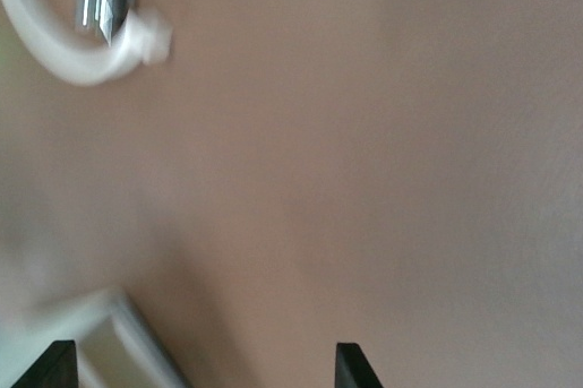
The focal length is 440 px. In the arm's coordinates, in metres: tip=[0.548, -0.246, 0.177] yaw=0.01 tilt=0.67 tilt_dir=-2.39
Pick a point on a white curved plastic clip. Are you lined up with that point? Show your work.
White curved plastic clip: at (143, 37)
Where the gripper would land if lowered straight down: (351, 173)
Error right in the image ≈ -0.156 m
Error up in the image ≈ 0.082 m
Image right, in the arm's axes = (cos(yaw), sin(yaw)) = (cos(0.01), sin(0.01)) = (1.000, 0.010)
Image up, in the arm's axes = (-sin(yaw), cos(yaw)) = (-0.010, 1.000)
Move = error right × image right + error up × image up = -0.156 × (1.000, 0.010) + 0.082 × (-0.010, 1.000) = (-0.157, 0.080) m
Goal = tip + move = (0.548, -0.246) + (-0.157, 0.080) = (0.391, -0.166) m
Length of the move = √((-0.157)² + 0.080²) = 0.176 m
Lined up (within 0.02 m)? 0.176 ≥ 0.02, so no
